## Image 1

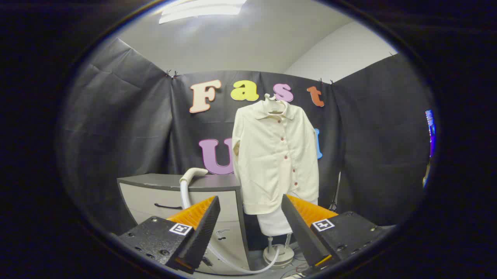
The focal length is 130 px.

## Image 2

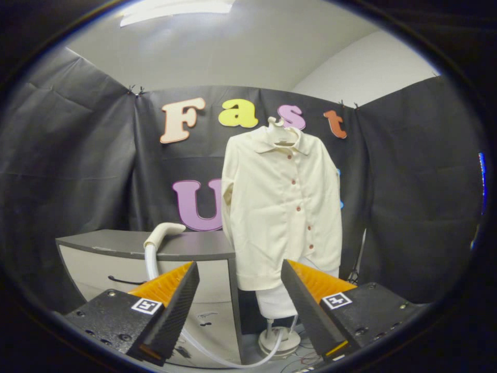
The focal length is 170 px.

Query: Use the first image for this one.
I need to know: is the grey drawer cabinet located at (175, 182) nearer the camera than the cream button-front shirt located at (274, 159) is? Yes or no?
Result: Yes.
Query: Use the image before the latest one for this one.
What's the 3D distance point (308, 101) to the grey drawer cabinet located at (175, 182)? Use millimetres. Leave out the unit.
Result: 1351
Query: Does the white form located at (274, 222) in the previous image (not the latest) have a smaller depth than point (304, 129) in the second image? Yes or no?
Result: Yes.
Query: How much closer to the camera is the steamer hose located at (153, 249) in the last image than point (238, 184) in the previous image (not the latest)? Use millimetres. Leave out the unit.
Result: 118
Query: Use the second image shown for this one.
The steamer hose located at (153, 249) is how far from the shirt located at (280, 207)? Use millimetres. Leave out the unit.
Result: 425
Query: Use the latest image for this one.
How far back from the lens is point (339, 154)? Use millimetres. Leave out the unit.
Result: 1116
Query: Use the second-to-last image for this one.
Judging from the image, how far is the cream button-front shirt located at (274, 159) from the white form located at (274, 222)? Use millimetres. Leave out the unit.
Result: 396
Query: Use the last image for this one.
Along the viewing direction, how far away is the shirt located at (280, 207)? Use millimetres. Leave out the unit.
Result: 576
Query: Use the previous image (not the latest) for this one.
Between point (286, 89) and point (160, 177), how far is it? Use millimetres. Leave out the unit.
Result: 1335
